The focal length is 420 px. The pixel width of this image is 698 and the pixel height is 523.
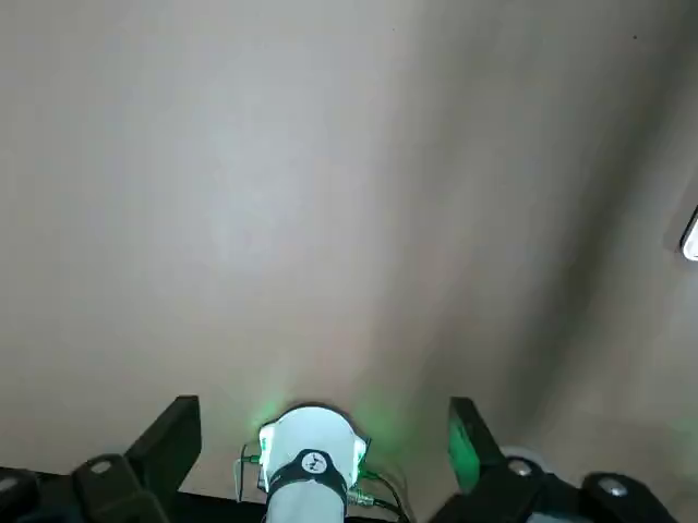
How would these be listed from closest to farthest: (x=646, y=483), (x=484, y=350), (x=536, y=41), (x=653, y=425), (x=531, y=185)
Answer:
(x=536, y=41) → (x=531, y=185) → (x=484, y=350) → (x=653, y=425) → (x=646, y=483)

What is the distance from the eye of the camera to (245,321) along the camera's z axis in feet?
2.19

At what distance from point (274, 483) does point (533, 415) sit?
453 mm

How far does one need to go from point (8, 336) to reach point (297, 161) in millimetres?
551

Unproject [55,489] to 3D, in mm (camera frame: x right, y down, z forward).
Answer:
(-69, 52, 98)

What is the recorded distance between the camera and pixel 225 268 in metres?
0.63

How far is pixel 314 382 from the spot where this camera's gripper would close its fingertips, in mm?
575

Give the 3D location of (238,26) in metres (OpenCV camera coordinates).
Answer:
(-0.138, -0.296, 0.516)

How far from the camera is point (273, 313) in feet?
2.17

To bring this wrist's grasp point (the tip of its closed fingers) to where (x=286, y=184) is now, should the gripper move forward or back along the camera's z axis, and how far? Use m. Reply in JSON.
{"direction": "forward", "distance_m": 0.432}

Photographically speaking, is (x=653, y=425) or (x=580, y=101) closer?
(x=580, y=101)

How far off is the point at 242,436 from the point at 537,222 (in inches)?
23.93

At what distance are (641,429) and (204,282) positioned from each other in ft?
2.62

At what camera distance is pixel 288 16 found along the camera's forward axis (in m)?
0.51

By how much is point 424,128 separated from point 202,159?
30.3 centimetres

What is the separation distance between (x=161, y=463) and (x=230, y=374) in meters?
0.62

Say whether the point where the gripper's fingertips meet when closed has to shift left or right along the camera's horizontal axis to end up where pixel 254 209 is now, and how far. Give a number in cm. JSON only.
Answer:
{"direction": "left", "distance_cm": 12.8}

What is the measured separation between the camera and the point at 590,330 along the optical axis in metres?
0.68

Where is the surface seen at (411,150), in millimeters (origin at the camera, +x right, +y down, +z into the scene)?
(82, -158, 571)

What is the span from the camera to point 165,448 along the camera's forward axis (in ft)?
0.38

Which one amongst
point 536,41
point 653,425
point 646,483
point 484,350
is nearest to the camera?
point 536,41

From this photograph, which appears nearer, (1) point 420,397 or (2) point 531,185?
(2) point 531,185

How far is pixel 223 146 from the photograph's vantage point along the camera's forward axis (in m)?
0.57

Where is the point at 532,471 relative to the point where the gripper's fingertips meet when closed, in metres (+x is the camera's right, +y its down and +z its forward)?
(0.049, -0.005, -0.062)

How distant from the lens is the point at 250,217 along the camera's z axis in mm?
605

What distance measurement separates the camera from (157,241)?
0.62 m

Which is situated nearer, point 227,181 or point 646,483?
point 227,181
